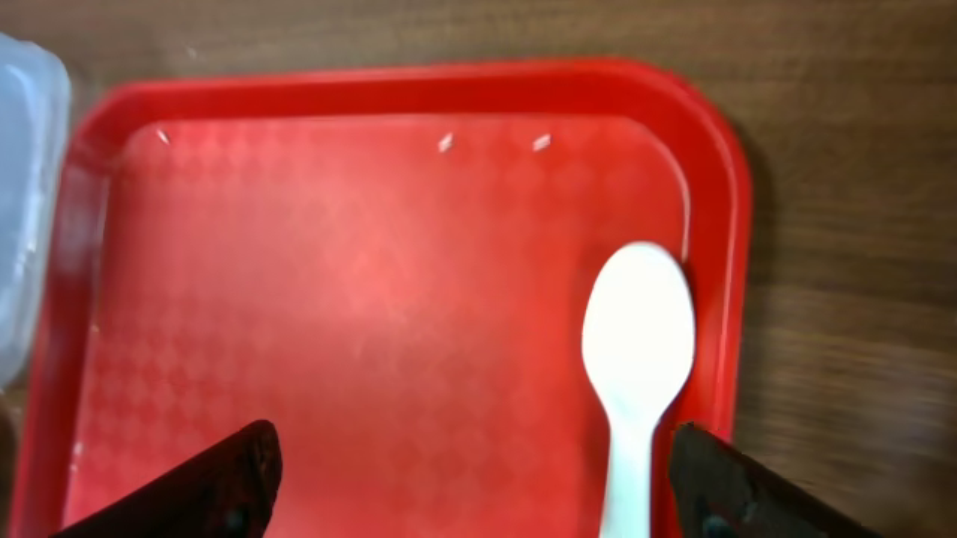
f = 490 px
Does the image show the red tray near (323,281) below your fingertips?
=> no
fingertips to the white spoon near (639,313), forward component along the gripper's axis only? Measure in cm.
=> around 6.1 centimetres
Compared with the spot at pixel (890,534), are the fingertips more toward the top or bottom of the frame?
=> top
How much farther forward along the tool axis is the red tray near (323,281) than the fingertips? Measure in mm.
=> around 107 millimetres
